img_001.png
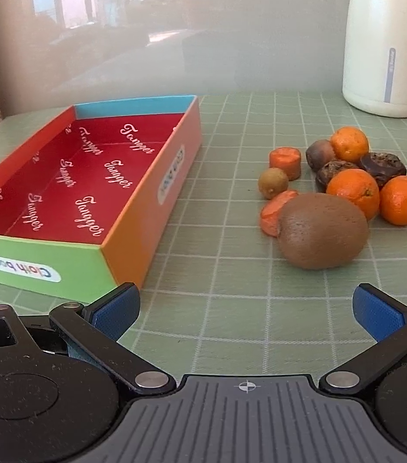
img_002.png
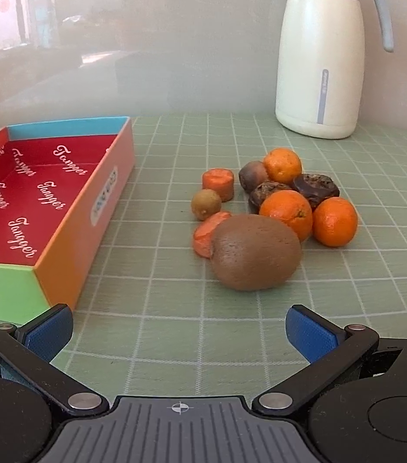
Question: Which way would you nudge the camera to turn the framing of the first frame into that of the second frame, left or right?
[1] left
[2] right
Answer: 2

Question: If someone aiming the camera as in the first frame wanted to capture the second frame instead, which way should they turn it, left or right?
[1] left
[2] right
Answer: 2

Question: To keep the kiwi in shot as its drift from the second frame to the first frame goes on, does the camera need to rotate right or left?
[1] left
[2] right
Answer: 2

